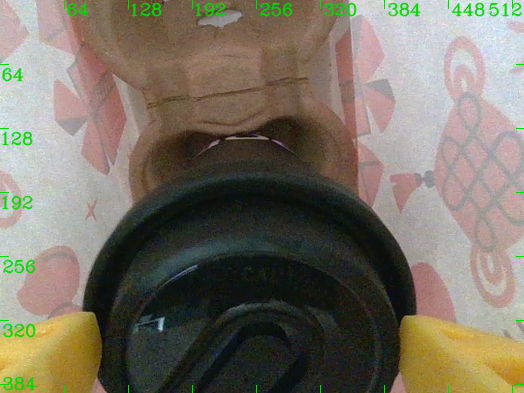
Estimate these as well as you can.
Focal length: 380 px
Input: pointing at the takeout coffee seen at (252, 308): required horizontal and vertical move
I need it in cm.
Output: Right 0.1 centimetres, up 1.7 centimetres
